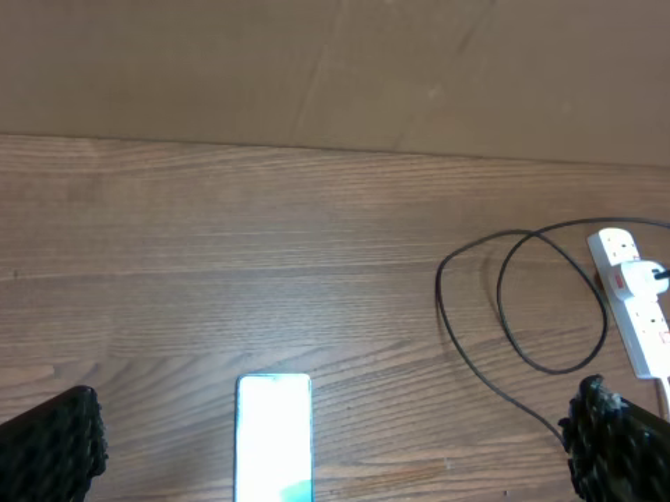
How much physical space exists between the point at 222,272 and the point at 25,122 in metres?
0.27

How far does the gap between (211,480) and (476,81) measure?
50.5 cm

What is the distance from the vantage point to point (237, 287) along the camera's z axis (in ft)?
1.63

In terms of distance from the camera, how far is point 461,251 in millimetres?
602

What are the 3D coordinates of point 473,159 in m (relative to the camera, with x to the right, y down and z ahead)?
(0.202, -0.133, 0.668)

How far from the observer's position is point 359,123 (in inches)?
21.99

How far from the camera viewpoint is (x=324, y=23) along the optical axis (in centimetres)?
41.5

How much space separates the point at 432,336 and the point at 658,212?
483 mm

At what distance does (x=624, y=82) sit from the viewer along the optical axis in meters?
0.56

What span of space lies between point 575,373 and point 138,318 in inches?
20.95

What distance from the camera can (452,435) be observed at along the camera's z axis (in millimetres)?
508

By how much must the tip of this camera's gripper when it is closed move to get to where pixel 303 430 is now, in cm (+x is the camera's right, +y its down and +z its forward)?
(-2.8, 14.7, 36.1)

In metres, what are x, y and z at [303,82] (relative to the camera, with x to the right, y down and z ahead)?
(-0.034, -0.179, 0.482)

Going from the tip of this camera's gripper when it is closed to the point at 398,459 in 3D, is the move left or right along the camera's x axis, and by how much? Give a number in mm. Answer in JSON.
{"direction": "right", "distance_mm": 71}

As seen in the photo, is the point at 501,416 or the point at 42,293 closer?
the point at 42,293

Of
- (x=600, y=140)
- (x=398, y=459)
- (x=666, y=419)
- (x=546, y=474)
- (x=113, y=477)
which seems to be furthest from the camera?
(x=600, y=140)

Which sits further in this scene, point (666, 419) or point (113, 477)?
point (666, 419)

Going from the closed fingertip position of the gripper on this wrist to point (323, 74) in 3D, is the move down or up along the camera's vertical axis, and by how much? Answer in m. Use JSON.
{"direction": "up", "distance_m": 0.219}

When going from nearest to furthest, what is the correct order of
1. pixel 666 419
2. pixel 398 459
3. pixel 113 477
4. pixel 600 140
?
1. pixel 113 477
2. pixel 398 459
3. pixel 666 419
4. pixel 600 140

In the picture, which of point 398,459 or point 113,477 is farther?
point 398,459

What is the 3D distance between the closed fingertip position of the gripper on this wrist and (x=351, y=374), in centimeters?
41.8

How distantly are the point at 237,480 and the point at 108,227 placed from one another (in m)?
0.29

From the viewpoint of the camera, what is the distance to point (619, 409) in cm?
8.3

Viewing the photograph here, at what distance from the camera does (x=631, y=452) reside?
0.08 meters

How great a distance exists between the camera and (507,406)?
0.54 meters

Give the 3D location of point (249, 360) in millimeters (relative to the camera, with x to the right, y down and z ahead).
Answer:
(-90, 115, 473)

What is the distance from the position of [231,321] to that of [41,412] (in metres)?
0.41
